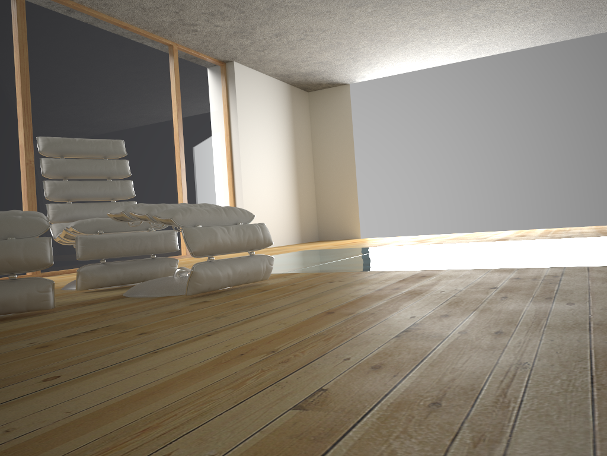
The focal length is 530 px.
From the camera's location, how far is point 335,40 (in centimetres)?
630

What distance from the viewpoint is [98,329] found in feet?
5.32

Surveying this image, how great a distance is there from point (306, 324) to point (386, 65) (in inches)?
259

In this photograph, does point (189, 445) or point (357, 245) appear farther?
point (357, 245)

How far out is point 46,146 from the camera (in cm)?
338

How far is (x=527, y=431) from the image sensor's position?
65 centimetres

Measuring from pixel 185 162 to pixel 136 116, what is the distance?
33.4 inches

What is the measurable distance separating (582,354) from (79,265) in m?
4.46

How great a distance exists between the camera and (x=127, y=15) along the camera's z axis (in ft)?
17.0

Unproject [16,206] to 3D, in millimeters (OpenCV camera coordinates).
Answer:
(-2282, -47, 4184)

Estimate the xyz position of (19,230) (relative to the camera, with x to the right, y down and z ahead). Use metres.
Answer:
(-1.14, 0.07, 2.11)

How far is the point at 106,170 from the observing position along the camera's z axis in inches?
139

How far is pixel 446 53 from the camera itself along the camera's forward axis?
7081 millimetres

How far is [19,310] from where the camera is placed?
2002mm

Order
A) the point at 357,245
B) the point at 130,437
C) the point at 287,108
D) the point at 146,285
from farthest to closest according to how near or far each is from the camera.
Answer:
the point at 287,108
the point at 357,245
the point at 146,285
the point at 130,437

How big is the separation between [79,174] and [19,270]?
1545 mm

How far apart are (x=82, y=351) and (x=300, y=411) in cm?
77

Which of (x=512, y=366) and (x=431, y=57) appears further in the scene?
(x=431, y=57)

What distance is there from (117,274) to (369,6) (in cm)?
389

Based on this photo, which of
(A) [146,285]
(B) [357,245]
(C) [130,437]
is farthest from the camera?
(B) [357,245]

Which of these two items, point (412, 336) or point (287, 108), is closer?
point (412, 336)

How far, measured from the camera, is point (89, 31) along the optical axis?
4.95m

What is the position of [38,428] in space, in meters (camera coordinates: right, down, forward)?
(-0.40, 0.32, 0.79)
